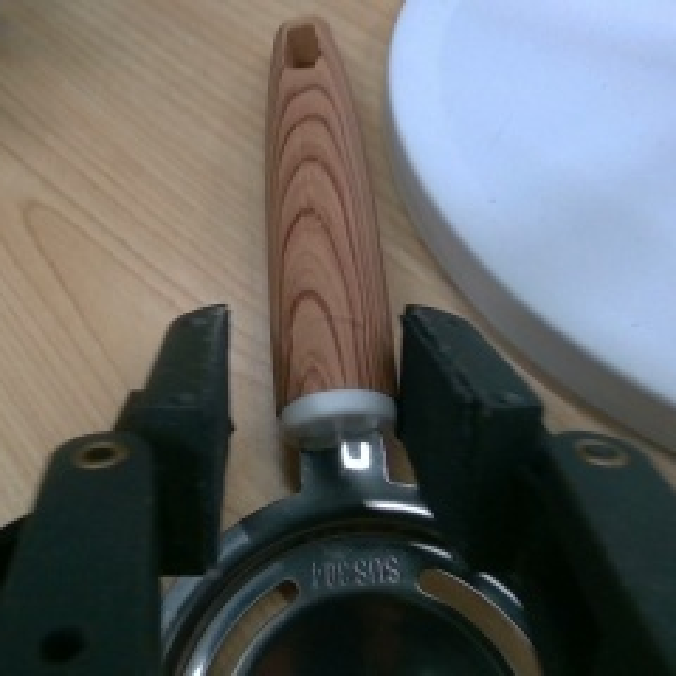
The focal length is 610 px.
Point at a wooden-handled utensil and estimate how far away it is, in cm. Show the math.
Pixel: (322, 238)
Edge pixels: (264, 218), (377, 212)
Span in pixels = √((377 − 264)² + (218 − 212)²) = 113 px
Real span ≈ 2.3 cm
Distance = focal length × real span ÷ span in pixels = 610 × 2.3 ÷ 113 = 12.4 cm
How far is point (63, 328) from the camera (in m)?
0.13
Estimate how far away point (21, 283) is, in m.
0.14
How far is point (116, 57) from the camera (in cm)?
17.9
